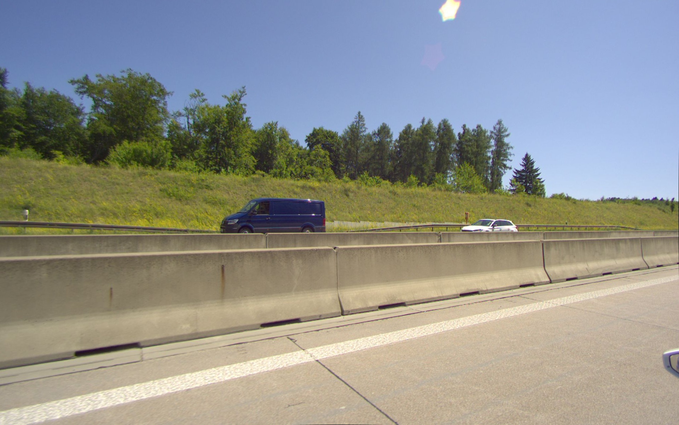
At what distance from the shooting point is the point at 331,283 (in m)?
5.51

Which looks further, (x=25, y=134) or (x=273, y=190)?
(x=25, y=134)

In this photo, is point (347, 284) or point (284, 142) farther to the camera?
point (284, 142)

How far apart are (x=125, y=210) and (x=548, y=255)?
85.8ft

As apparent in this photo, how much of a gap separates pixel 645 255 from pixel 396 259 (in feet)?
36.9

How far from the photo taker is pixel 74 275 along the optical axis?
3797 mm

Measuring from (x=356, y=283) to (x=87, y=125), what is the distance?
241 ft

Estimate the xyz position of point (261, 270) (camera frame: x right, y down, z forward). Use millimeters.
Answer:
(-1133, 739, 4872)

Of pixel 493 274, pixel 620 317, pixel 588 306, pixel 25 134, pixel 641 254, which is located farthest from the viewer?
pixel 25 134

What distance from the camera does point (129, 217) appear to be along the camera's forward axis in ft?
79.5

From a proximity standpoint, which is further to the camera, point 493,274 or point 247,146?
point 247,146

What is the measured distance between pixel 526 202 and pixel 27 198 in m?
61.8

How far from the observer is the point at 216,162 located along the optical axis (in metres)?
51.7

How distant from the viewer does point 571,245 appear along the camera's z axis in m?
9.56

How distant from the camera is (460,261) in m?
7.13

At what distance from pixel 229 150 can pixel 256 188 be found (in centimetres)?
2099

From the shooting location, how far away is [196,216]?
86.4 feet

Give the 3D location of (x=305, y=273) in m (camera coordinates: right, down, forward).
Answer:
(-0.56, 0.85, 5.27)

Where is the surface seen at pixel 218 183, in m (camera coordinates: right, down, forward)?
(-11.49, -2.83, 32.27)

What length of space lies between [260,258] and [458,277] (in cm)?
412

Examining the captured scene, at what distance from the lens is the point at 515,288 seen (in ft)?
24.5

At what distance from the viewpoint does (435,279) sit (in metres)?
6.69

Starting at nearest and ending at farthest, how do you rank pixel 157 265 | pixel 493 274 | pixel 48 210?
1. pixel 157 265
2. pixel 493 274
3. pixel 48 210
